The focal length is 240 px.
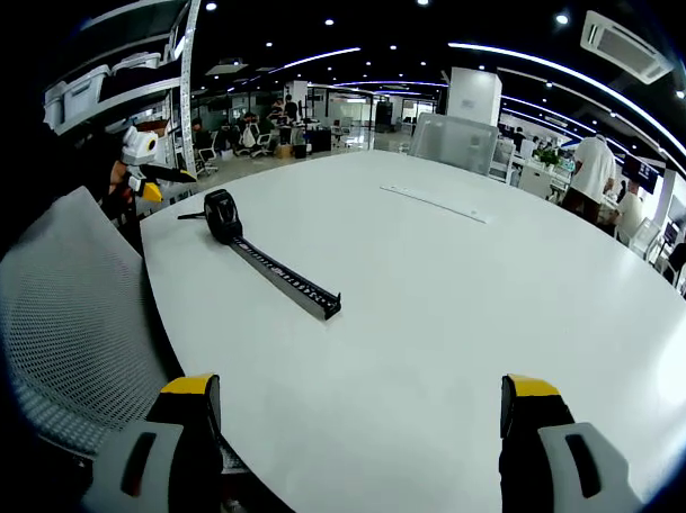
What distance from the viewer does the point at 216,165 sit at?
424.9cm

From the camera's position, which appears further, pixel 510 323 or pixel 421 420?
pixel 510 323

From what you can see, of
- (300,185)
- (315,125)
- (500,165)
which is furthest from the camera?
(315,125)

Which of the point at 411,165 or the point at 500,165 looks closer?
the point at 411,165

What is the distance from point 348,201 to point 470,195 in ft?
1.277

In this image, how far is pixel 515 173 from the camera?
233.0 cm

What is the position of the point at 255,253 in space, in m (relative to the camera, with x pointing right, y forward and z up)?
(-0.133, 0.345, 0.005)

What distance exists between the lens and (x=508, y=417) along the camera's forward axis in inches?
2.42

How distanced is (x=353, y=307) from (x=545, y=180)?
3.095 meters

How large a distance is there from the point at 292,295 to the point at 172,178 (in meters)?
0.375

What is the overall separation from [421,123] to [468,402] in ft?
4.319

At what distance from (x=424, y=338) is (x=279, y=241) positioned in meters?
0.277

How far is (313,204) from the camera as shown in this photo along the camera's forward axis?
533 millimetres

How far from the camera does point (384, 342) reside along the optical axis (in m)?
0.229

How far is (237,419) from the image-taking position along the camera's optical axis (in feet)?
0.505

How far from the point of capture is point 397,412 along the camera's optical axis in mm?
166

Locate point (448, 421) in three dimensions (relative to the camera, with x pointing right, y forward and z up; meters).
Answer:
(0.089, 0.153, -0.140)

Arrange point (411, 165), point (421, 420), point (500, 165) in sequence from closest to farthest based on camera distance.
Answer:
point (421, 420)
point (411, 165)
point (500, 165)

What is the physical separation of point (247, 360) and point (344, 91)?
6.935m

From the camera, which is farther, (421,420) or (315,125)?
(315,125)

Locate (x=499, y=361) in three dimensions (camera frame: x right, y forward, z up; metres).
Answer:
(0.166, 0.196, -0.111)

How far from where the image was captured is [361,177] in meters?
0.736

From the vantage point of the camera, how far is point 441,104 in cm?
450.3
